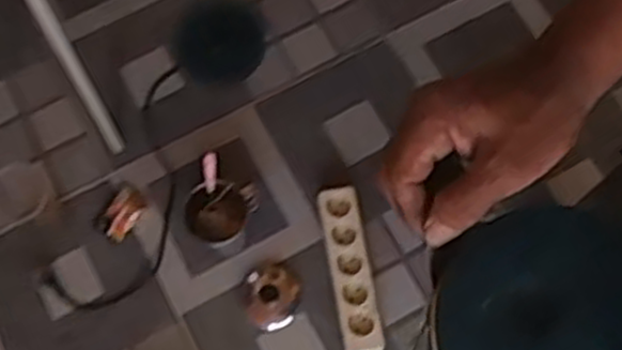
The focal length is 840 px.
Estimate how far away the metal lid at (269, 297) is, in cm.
125.2
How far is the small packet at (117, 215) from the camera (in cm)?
130.8
